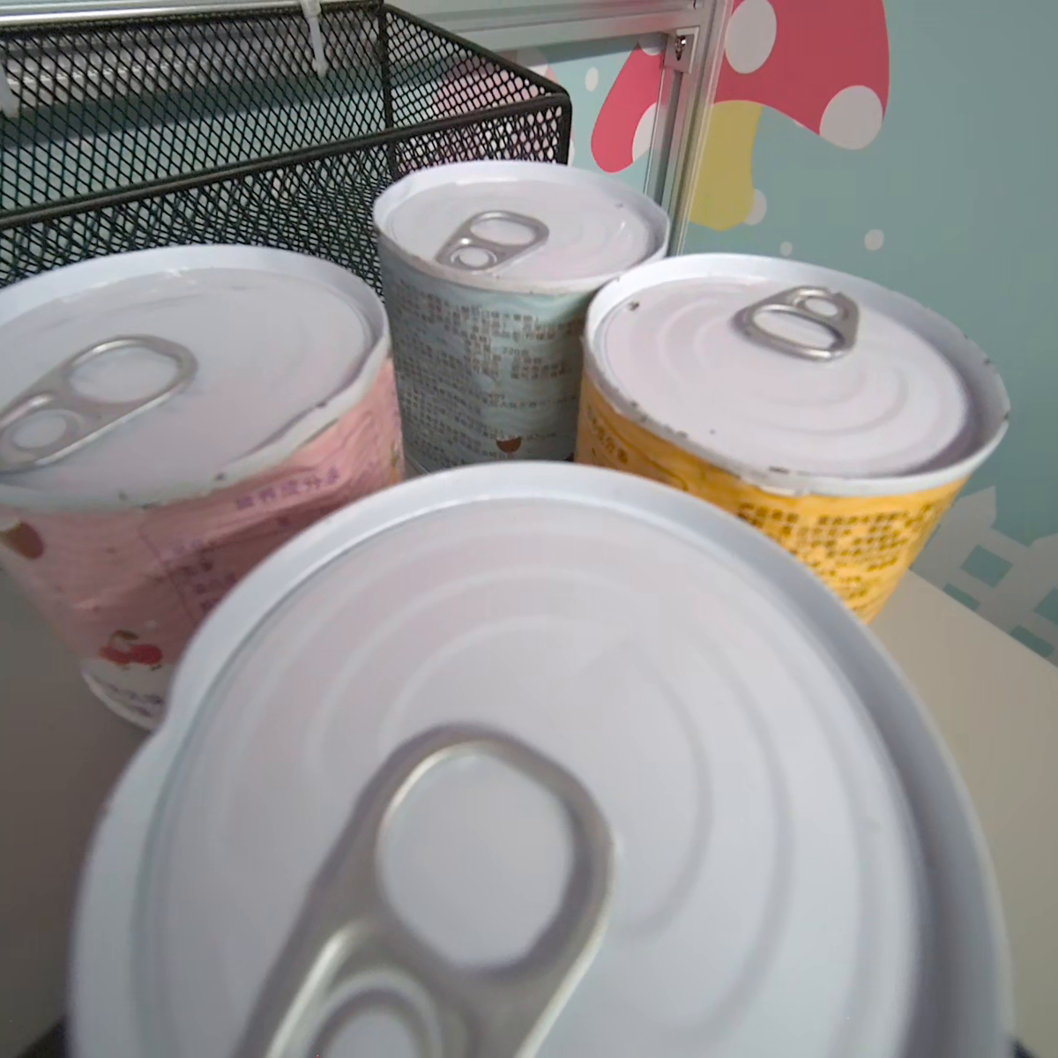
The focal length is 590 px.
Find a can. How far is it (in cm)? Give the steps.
Location: (150, 409)
Edges: (0, 562), (353, 275)
Span in the image = √((353 - 0)² + (562 - 275)²) = 455 px
Actual span ≈ 7.4 cm
Depth = focal length × actual span / span in the image = 590 × 7.4 / 455 = 9.6 cm
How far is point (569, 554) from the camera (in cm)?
7.3
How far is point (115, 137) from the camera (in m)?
0.281
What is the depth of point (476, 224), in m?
0.148
